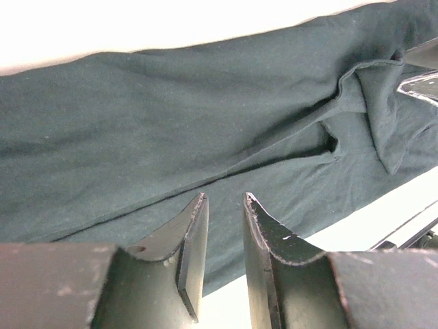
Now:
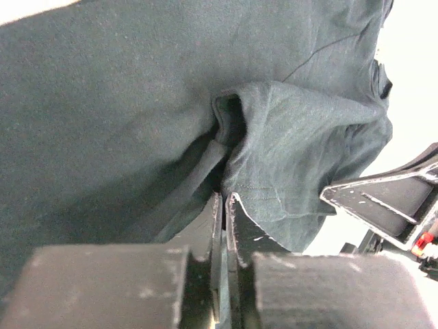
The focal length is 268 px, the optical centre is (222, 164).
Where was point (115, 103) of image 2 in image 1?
[297, 71]
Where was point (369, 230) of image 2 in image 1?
[412, 239]
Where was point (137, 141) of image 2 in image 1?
[299, 91]
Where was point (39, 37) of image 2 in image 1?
[286, 37]
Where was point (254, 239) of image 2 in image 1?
on the gripper
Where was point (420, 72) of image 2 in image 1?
out of view
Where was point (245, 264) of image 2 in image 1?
on the gripper
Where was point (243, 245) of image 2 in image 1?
on the gripper
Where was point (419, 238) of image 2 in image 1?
out of view
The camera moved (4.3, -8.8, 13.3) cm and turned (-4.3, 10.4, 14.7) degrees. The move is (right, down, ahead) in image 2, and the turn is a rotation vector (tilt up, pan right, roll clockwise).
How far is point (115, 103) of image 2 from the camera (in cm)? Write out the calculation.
In image 1: (297, 71)
Lens distortion: small
With the camera's turn undone = (297, 71) rotated by (4.3, -10.4, -14.7) degrees = (220, 41)
Shift in x = 220 - 115 = 105 px
Pixels from centre = 220 - 222 = -2 px
Depth = (focal length × move right - pixels from centre × move ahead) / shift = (268 × 4.3 - (-2) × 13.3) / 105 = (1152.4 - (-26.6)) / 105 = 1179 / 105 = 11.2 cm
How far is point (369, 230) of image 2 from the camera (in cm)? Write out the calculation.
In image 1: (412, 239)
Lens distortion: small
With the camera's turn undone = (412, 239) rotated by (4.3, -10.4, -14.7) degrees = (354, 172)
Shift in y = 172 - 230 = -58 px
Pixels from centre = 172 - 164 = 8 px
Depth = (focal length × move down - pixels from centre × move ahead) / shift = (268 × (-8.8) - 8 × 13.3) / (-58) = (-2358.4 - 106.4) / (-58) = -2464.8 / (-58) = 42.5 cm
